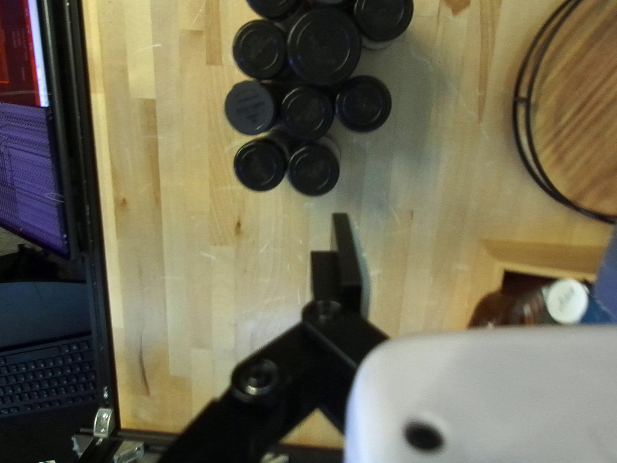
[request] Which has the lower depth value, the surface at (556,55) or the surface at (25,237)?
A. the surface at (556,55) B. the surface at (25,237)
[reply] A
[request] Looking at this photo, what's the depth of the surface at (53,311)?
A. 39 centimeters B. 167 centimeters C. 347 centimeters D. 80 centimeters
[reply] D
[request] Which of the surface at (517,351) and the surface at (490,258) is at the greater distance from the camera?
A. the surface at (517,351) B. the surface at (490,258)
[reply] B
[request] Distance of the surface at (387,67) from the lens?
A. 21 centimeters B. 45 centimeters C. 14 centimeters D. 30 centimeters
[reply] B
[request] What distance separates the surface at (517,351) from the surface at (53,311)?
A. 88 centimeters B. 53 centimeters C. 19 centimeters D. 32 centimeters
[reply] A
[request] Kindly provide the distance between the surface at (387,67) and the surface at (25,237).
A. 49 centimeters B. 29 centimeters
[reply] A
[request] How far is the surface at (166,113) from where the picture was taken?
A. 27 centimeters B. 48 centimeters
[reply] B
